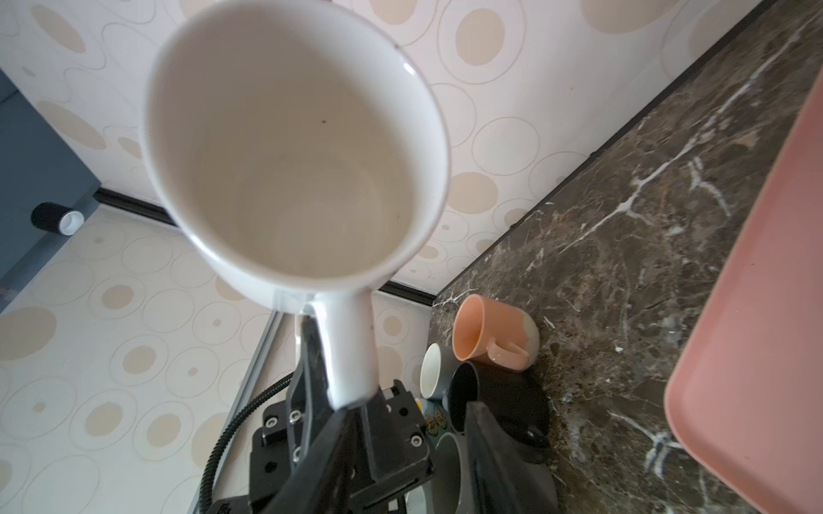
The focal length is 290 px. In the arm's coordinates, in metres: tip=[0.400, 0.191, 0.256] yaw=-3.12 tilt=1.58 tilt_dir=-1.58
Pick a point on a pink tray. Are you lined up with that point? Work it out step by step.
Pink tray: pixel (744, 391)
Going straight down, the gripper lands at: (407, 418)
Offset right in the picture ≈ 0.016 m
Offset up in the picture ≈ 0.071 m
Picture right, in the arm's axes = (cos(yaw), sin(yaw)) = (cos(-3.12), sin(-3.12)) = (-1.000, -0.022)
Picture up, in the arm's axes = (-sin(yaw), cos(yaw)) = (0.022, -1.000)
Move = offset right × picture right + offset up × picture up = 0.016 × (-1.000, -0.022) + 0.071 × (0.022, -1.000) = (-0.014, -0.071) m
New position = tip + move = (0.400, 0.191) + (-0.014, -0.071) = (0.386, 0.120) m
Length of the move = √((-0.014)² + (-0.071)²) = 0.072 m
Lined up (within 0.02 m)? 0.072 ≥ 0.02, so no
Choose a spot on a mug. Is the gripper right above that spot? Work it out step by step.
Mug: pixel (495, 334)
Going straight down, the gripper lands at: (407, 418)
Offset right in the picture ≈ -0.102 m (as if seen from straight overhead; perspective puts the point's pixel right of the landing spot)
Offset up in the picture ≈ 0.223 m
Picture right, in the arm's axes = (cos(yaw), sin(yaw)) = (cos(-3.12), sin(-3.12)) = (-1.000, -0.022)
Picture up, in the arm's axes = (-sin(yaw), cos(yaw)) = (0.022, -1.000)
Move = offset right × picture right + offset up × picture up = -0.102 × (-1.000, -0.022) + 0.223 × (0.022, -1.000) = (0.107, -0.221) m
New position = tip + move = (0.400, 0.191) + (0.107, -0.221) = (0.507, -0.030) m
Length of the move = √(0.107² + (-0.221)²) = 0.246 m
Lined up (within 0.02 m)? 0.246 ≥ 0.02, so no
